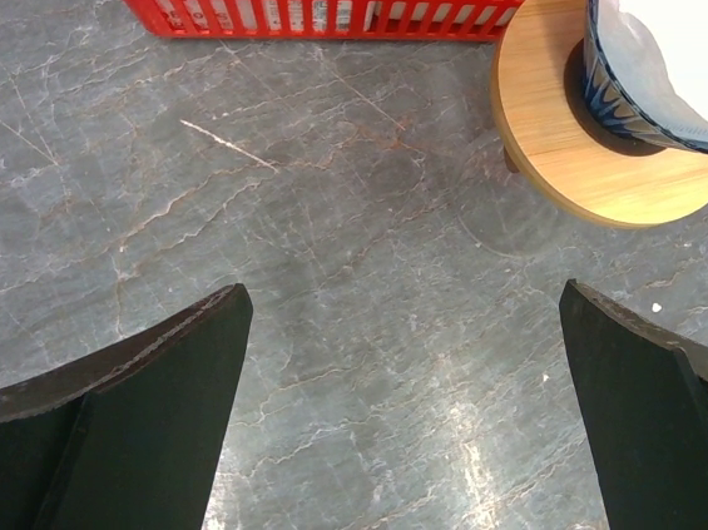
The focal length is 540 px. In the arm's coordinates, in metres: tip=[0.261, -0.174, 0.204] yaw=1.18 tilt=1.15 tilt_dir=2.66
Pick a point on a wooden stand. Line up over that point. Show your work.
Wooden stand: pixel (627, 191)
Where the gripper would land: (346, 340)
Offset right in the picture ≈ 0.103 m
Offset up in the picture ≈ 0.053 m
Picture right, in the arm's axes = (cos(yaw), sin(yaw)) = (cos(1.18), sin(1.18)) = (0.381, 0.925)
Picture up, in the arm's axes = (-sin(yaw), cos(yaw)) = (-0.925, 0.381)
Move = offset right × picture right + offset up × picture up = 0.103 × (0.381, 0.925) + 0.053 × (-0.925, 0.381) = (-0.010, 0.115) m
Target = tip + move = (0.261, -0.174) + (-0.010, 0.115) = (0.251, -0.059) m
Distance to move = √((-0.010)² + 0.115²) = 0.115 m
Lined up to begin with (within 0.02 m)? 0.115 ≥ 0.02, so no
